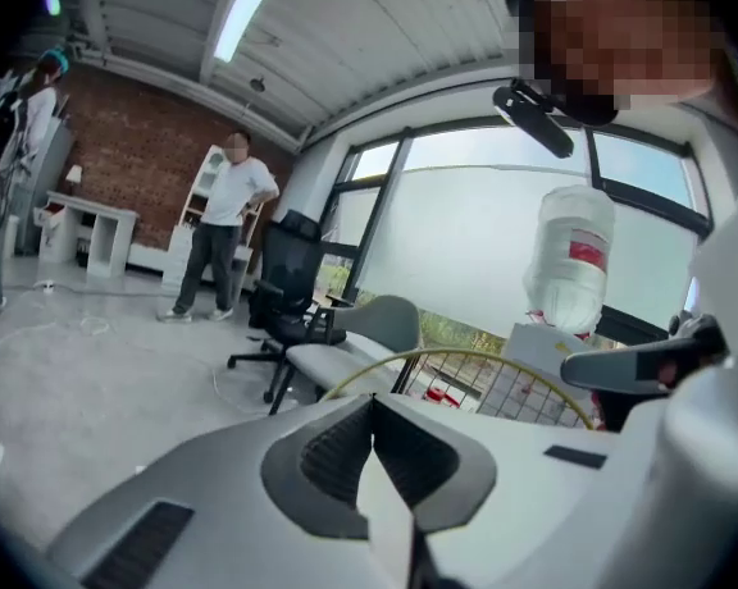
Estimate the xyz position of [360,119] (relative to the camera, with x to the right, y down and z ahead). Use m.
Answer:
(-0.090, -2.006, 1.776)

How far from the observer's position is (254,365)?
114.4cm

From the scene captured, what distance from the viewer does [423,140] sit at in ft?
5.242

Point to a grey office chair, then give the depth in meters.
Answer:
(368, 334), 0.969 meters

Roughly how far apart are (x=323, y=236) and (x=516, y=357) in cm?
227.6

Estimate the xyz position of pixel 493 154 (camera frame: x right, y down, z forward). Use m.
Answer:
(0.959, -1.081, 1.148)

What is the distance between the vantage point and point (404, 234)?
1.574 m

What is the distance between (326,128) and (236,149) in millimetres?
1556

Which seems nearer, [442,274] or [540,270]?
[540,270]

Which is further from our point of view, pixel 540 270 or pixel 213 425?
pixel 213 425

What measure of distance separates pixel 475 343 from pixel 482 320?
0.151m

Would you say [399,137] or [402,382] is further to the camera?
[399,137]

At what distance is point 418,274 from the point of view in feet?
4.717

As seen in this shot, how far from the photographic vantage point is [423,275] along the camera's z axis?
1408mm

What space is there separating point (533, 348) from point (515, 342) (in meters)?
0.049

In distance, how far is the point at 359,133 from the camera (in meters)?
1.945

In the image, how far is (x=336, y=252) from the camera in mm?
2009

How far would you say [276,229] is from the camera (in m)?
1.148
